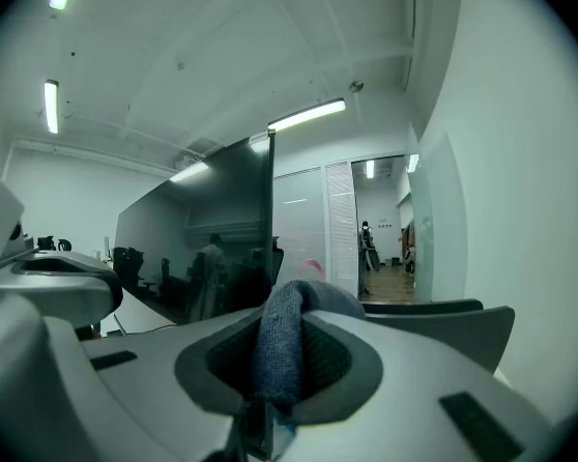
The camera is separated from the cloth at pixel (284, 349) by 0.078 m.
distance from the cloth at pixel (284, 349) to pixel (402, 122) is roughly 3.263 m
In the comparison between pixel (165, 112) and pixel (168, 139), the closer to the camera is pixel (165, 112).
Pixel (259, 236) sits 0.124 m from the camera.
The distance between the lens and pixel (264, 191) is 0.126 m.
